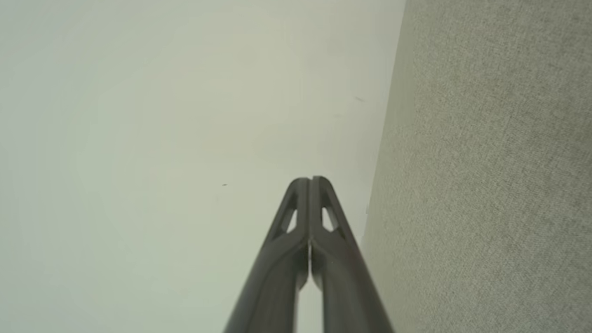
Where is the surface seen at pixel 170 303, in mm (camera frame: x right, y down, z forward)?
(-245, 268, 679)

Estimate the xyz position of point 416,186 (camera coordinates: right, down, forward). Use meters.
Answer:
(0.111, 0.018, 0.310)

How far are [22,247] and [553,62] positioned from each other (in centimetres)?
80.3

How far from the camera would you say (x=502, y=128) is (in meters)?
0.194

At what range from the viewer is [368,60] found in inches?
22.42

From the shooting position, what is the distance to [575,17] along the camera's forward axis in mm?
149

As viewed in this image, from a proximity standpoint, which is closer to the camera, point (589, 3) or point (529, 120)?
point (589, 3)

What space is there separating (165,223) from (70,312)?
28.5 cm

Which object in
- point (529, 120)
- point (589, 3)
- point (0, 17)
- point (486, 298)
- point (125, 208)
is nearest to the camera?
point (589, 3)

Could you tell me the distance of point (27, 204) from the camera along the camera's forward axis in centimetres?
60.8

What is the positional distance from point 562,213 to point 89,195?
0.657 m

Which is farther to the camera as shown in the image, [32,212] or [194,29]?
[32,212]

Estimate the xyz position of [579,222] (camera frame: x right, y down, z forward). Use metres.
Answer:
(0.126, 0.025, 0.141)

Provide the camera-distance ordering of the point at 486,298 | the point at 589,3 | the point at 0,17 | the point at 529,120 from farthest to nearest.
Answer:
the point at 0,17 → the point at 486,298 → the point at 529,120 → the point at 589,3

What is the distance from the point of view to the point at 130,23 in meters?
0.520

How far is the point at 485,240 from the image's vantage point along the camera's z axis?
0.204 meters

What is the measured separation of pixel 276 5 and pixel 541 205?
488mm

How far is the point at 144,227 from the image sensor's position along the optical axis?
0.626m

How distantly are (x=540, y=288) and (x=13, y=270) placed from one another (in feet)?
2.682

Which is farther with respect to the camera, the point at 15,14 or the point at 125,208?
the point at 125,208

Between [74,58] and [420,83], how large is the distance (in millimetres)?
496

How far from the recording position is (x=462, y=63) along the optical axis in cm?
24.3

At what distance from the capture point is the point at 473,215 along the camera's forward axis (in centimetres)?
21.8
